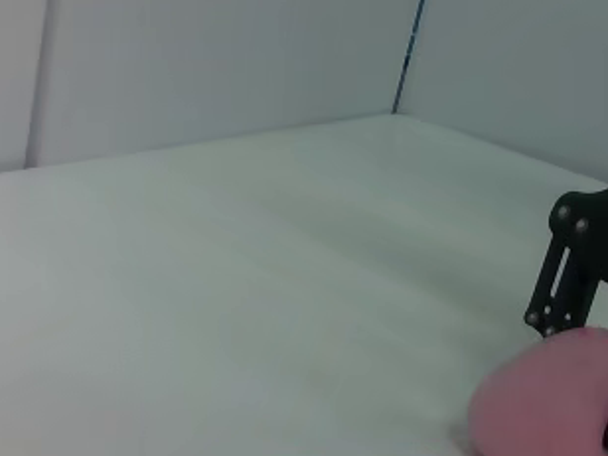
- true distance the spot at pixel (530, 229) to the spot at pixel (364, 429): 30.1cm
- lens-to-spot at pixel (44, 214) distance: 54.6cm
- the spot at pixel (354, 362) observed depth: 46.8cm
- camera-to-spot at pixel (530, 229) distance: 68.8cm
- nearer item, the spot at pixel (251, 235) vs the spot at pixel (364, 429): The spot at pixel (364, 429)
